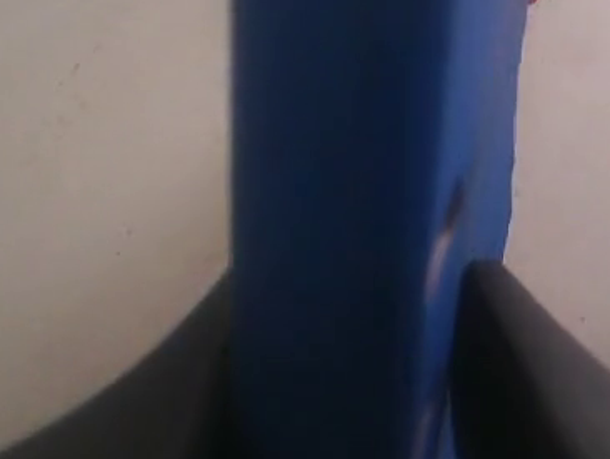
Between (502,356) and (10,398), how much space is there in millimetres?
306

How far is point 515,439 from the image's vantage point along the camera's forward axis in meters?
0.071

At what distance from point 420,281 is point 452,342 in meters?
0.018

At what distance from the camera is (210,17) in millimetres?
480

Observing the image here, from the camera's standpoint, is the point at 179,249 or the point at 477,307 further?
the point at 179,249

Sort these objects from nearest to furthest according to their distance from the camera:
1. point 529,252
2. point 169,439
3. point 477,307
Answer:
point 169,439 < point 477,307 < point 529,252

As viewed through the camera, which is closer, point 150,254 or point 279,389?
point 279,389

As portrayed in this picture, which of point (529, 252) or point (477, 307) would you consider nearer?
point (477, 307)

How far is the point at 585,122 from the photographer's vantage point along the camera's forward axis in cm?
43.7

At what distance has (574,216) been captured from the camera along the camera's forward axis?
40.2 cm

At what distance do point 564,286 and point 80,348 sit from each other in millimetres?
216

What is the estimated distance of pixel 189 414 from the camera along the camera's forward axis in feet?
0.249

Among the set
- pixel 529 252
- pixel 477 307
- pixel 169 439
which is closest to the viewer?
pixel 169 439

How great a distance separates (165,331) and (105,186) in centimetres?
8.7

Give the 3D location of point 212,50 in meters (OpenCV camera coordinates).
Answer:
(-0.053, -0.102, 0.465)

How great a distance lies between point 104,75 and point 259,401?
39.2 centimetres

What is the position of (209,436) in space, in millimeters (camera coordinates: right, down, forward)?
(-8, 18, 75)

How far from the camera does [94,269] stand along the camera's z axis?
0.388 metres

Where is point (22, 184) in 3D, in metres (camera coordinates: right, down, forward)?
(-0.137, -0.023, 0.415)

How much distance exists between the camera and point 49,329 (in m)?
0.373

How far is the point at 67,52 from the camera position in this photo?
465mm

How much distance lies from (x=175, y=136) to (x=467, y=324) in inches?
13.72

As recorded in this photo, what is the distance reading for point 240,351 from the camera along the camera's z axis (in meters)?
0.090
